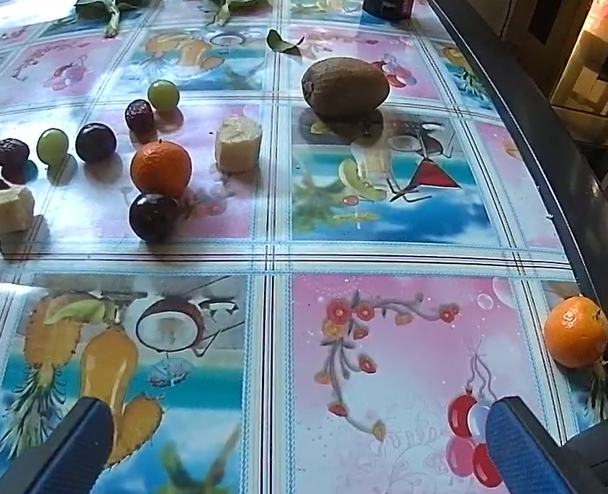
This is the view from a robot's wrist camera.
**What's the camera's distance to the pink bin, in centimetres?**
Can't see any pink bin

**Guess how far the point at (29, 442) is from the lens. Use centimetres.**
15.7

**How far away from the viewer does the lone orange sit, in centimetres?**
18.5

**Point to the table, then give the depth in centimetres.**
(375, 247), 24.0 cm

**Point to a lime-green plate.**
Not in frame

